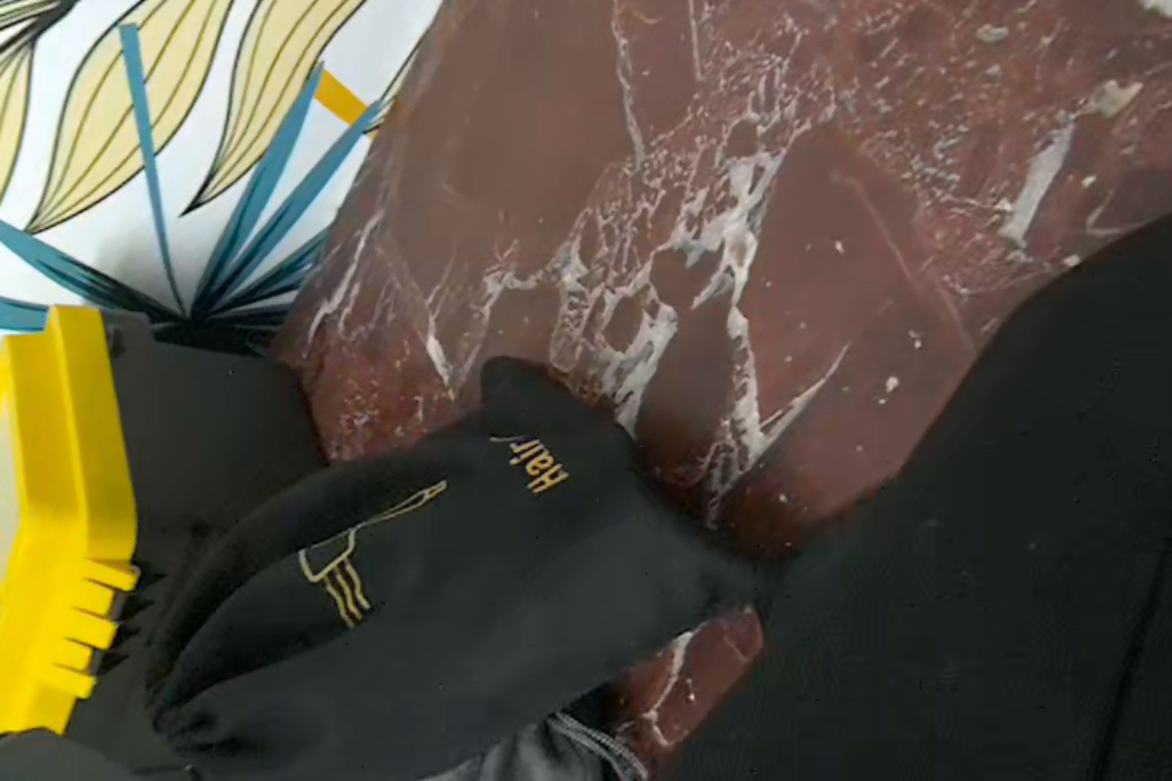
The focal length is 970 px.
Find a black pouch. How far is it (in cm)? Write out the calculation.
Pixel: (434, 590)
Edges: (181, 758), (640, 467)
Span in pixels = sqrt((640 - 181)**2 + (758 - 467)**2) = 543 px
Physical span ~ 19.9 cm
Depth = focal length * physical span / span in pixels = 970 * 19.9 / 543 = 35.5 cm
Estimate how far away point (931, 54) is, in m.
0.315
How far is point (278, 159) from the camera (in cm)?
63.9
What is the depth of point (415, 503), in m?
0.371
